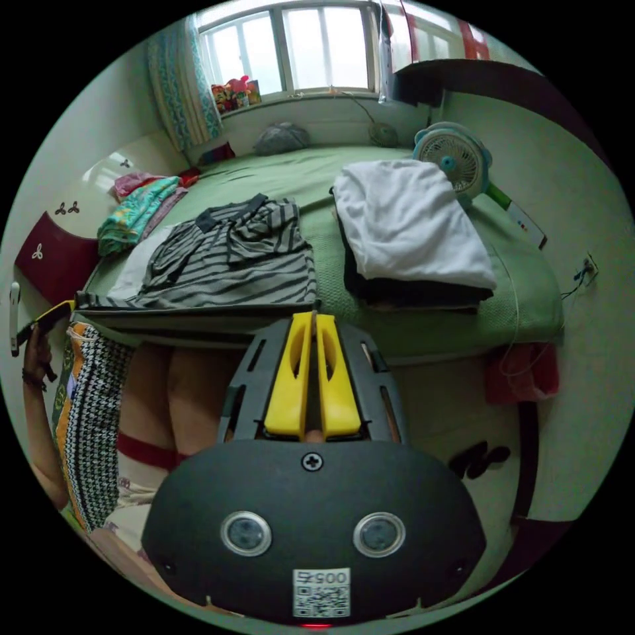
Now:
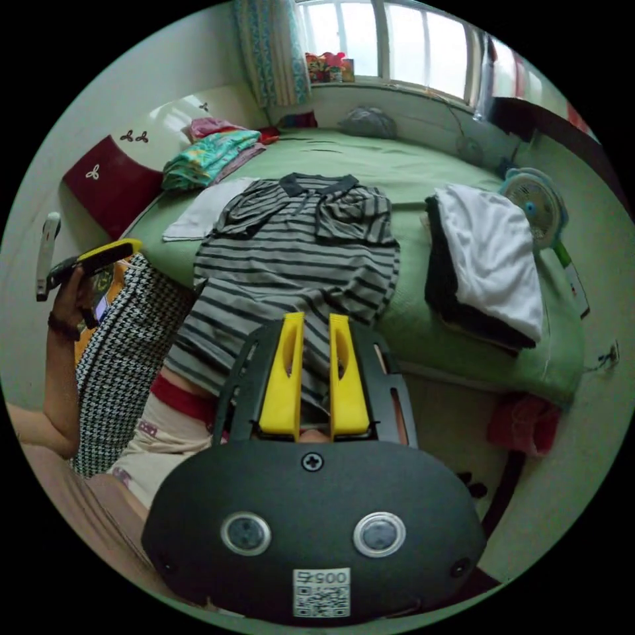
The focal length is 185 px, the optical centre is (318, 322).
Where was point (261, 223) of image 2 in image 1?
[181, 267]
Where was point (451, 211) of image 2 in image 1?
[343, 190]
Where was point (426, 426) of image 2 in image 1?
[416, 413]
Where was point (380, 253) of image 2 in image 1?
[291, 259]
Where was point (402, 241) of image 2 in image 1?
[314, 240]
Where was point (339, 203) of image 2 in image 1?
[248, 224]
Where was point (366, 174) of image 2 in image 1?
[277, 188]
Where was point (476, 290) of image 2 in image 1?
[378, 258]
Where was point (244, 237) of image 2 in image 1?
[169, 285]
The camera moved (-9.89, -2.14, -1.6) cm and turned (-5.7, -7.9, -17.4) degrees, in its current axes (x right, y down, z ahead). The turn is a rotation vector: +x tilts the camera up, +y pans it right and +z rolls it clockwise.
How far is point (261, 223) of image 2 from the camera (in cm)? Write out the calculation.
Match in image 1: (181, 267)
Lens distortion: too large to triangulate
Depth ≈ 48.3 cm
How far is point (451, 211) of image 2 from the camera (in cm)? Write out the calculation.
Match in image 1: (343, 190)
Lens distortion: too large to triangulate
Depth ≈ 25.9 cm
